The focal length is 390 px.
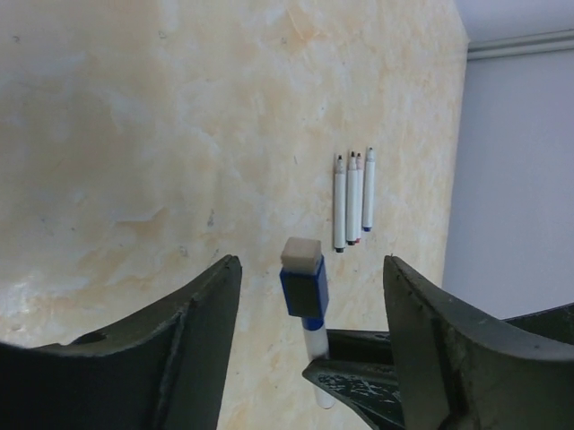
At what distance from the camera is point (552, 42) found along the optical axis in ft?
2.220

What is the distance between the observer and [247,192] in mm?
250

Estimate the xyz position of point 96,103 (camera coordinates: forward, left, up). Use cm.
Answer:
(16.8, 8.1, 4.7)

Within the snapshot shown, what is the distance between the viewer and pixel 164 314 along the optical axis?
9.1 centimetres

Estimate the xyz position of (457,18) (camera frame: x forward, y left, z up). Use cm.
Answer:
(63.5, -28.9, 33.4)

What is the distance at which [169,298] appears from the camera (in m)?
0.102

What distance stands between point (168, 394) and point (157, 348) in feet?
0.038

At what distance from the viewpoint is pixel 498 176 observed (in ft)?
2.376

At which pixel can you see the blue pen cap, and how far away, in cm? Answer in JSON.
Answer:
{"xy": [304, 289], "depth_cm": 12.9}

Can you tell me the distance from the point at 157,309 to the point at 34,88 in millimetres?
109

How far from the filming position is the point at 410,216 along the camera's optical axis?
520 millimetres

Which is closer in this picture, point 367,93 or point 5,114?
point 5,114

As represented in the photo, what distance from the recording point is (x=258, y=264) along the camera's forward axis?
266 millimetres

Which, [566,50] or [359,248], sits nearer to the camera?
[359,248]

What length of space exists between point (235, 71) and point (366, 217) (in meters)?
0.217

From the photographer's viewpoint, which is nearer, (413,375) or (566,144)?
(413,375)

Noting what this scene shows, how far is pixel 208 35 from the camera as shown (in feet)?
0.698

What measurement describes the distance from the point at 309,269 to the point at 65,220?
106mm
